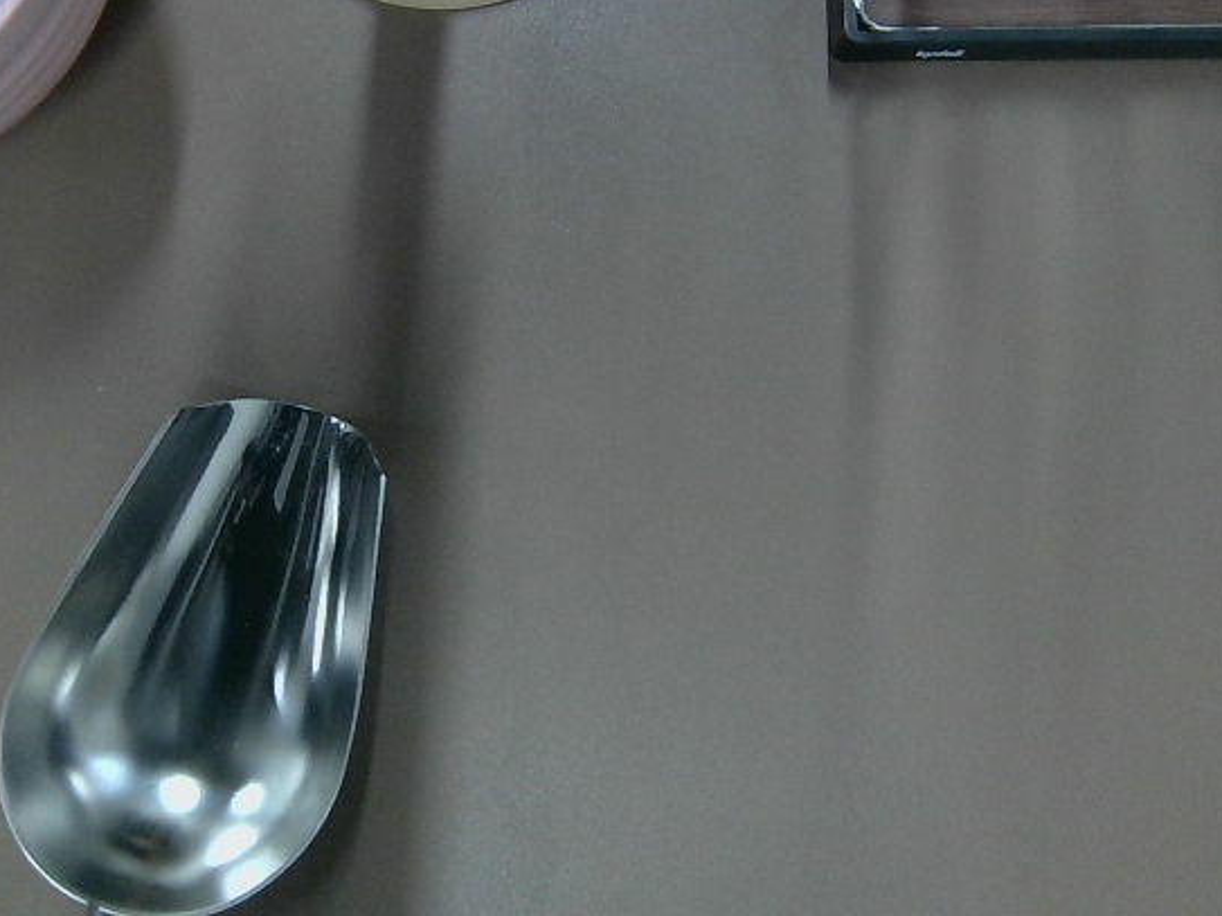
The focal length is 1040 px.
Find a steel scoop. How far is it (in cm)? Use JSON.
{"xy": [203, 658], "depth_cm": 30.6}
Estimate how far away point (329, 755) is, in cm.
30.9
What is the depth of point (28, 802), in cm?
29.3
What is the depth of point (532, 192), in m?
0.346
